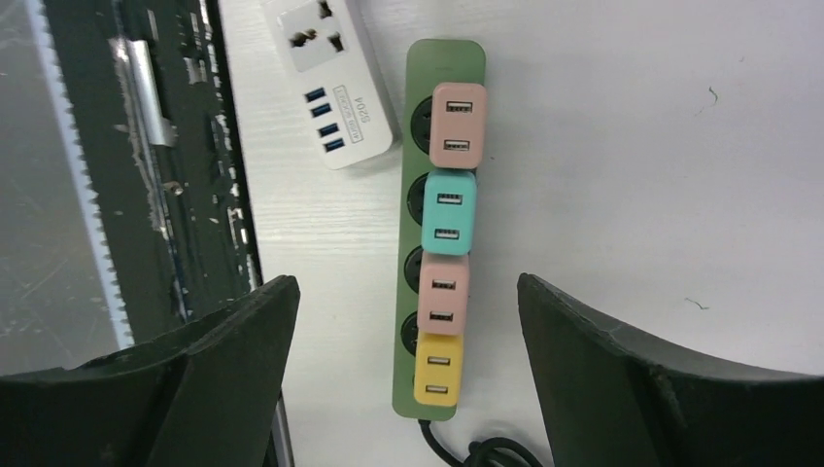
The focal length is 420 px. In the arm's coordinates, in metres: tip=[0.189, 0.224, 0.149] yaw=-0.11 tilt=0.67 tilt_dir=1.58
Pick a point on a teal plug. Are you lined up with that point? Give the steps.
Teal plug: pixel (450, 192)
Going straight down, the gripper lands at: (419, 238)
Gap right in the picture ≈ 0.015 m
Gap up in the picture ≈ 0.024 m
Picture right, in the arm's axes = (cos(yaw), sin(yaw)) = (cos(-0.11), sin(-0.11)) = (0.994, -0.110)
Picture up, in the arm's axes = (-sin(yaw), cos(yaw)) = (0.110, 0.994)
Move = gap right * picture right + gap up * picture up = 0.015 * (0.994, -0.110) + 0.024 * (0.110, 0.994) = (0.018, 0.022) m
Target = tip + move = (0.189, 0.224) + (0.018, 0.022) = (0.207, 0.246) m
Distance to move = sqrt(0.018^2 + 0.022^2) = 0.028 m
Lined up (within 0.02 m)? 0.028 >= 0.02, so no
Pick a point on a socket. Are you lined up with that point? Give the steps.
Socket: pixel (444, 60)
Going straight down, the gripper lands at: (419, 238)
Gap right in the picture ≈ 0.011 m
Gap up in the picture ≈ 0.094 m
Picture right, in the arm's axes = (cos(yaw), sin(yaw)) = (cos(-0.11), sin(-0.11)) = (0.994, -0.110)
Picture up, in the arm's axes = (-sin(yaw), cos(yaw)) = (0.110, 0.994)
Move = gap right * picture right + gap up * picture up = 0.011 * (0.994, -0.110) + 0.094 * (0.110, 0.994) = (0.021, 0.092) m
Target = tip + move = (0.189, 0.224) + (0.021, 0.092) = (0.210, 0.316) m
Distance to move = sqrt(0.021^2 + 0.092^2) = 0.094 m
Lined up (within 0.02 m)? 0.094 >= 0.02, so no
